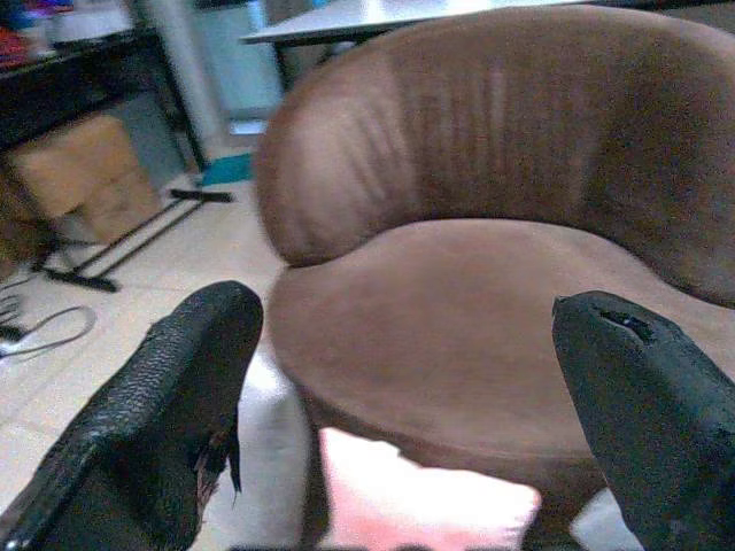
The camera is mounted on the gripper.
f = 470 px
**Question:** What's the 3D distance pixel (535, 111) to pixel (425, 18) in cm?
**Answer:** 33.7 centimeters

**Question:** Estimate the distance from the camera to pixel (603, 416). I need it in cm.
**Answer:** 8.3 centimeters

**Question:** Report the point-to-point distance between pixel (565, 212) and the pink pillow @ (425, 504). I need it in cm.
**Answer:** 59.6 centimeters

**Question:** What depth does the camera see the pink pillow @ (425, 504) at in cm?
**Answer:** 55.1 centimeters

**Question:** What's the range from the camera to pixel (504, 87) in cm?
**Answer:** 85.3 centimeters

